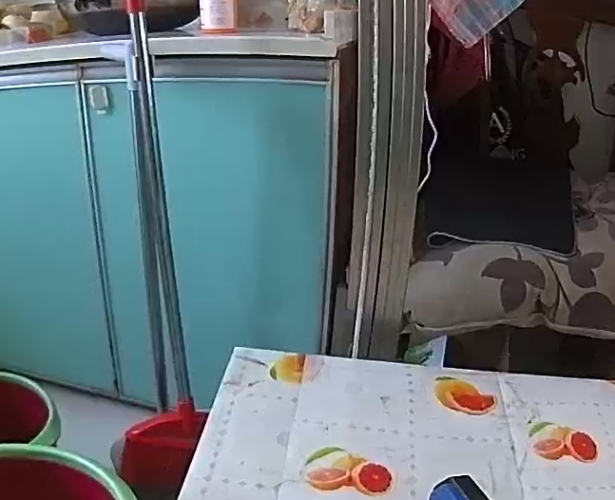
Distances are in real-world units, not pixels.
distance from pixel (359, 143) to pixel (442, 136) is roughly 0.711 m
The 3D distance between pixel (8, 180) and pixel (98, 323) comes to 0.344 m.
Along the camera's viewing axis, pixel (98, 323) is 1.116 m out.
